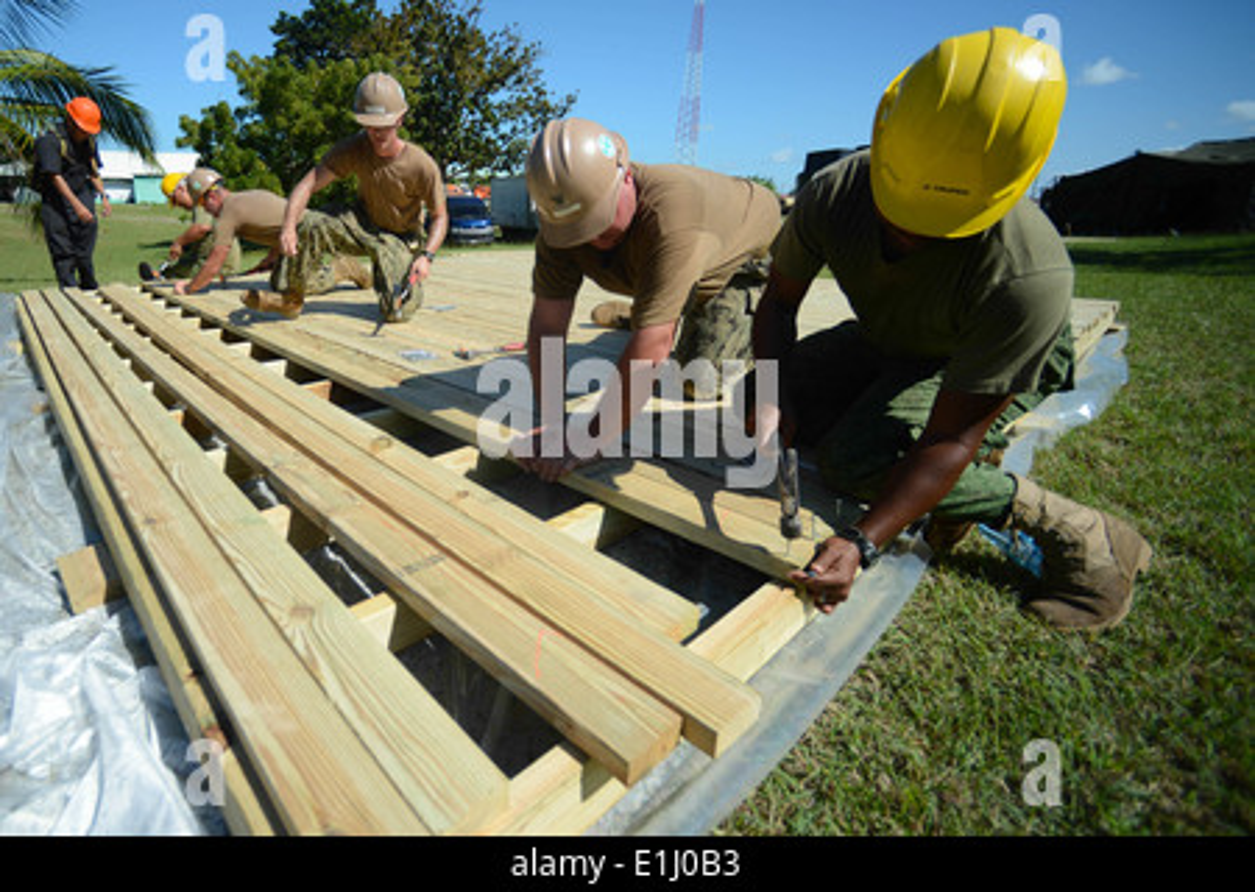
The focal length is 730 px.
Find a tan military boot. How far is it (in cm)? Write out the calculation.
Pixel: (1077, 558)
Edges: (1016, 475), (1119, 620)
Size in the image = √((1119 - 1016)² + (620 - 475)²) = 178 px
Physical size ≈ 24.9 cm
Depth = focal length · physical size / size in the image = 730 · 24.9 / 178 = 102.1 cm
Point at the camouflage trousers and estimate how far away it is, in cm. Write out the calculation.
Pixel: (893, 416)
Edges: (782, 386), (1005, 447)
Size in the image = √((1005 - 782)² + (447 - 386)²) = 231 px
Physical size ≈ 36.2 cm
Depth = focal length · physical size / size in the image = 730 · 36.2 / 231 = 114.4 cm
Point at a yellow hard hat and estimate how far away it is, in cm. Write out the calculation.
Pixel: (966, 132)
Edges: (893, 224), (1038, 40)
Size in the image = √((1038 - 893)² + (224 - 40)²) = 234 px
Physical size ≈ 26.4 cm
Depth = focal length · physical size / size in the image = 730 · 26.4 / 234 = 82.4 cm
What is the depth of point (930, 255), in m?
0.991
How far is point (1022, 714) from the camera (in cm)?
88.1
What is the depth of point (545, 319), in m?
1.393
